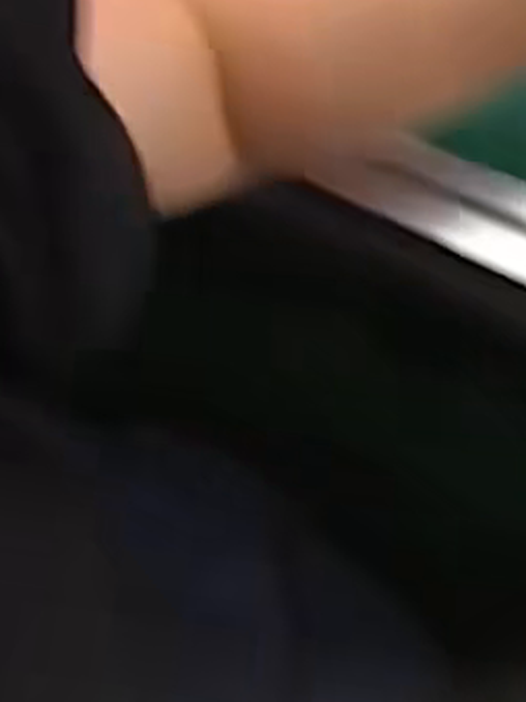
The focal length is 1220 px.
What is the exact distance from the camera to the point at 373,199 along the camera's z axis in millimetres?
508

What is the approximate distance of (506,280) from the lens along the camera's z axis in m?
0.486

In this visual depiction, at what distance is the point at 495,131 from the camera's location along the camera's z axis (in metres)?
0.559

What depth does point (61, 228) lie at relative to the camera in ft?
1.064

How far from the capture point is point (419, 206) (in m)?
0.500

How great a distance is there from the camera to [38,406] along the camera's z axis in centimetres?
34.0

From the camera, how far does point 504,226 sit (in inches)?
19.43

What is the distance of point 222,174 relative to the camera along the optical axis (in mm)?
479
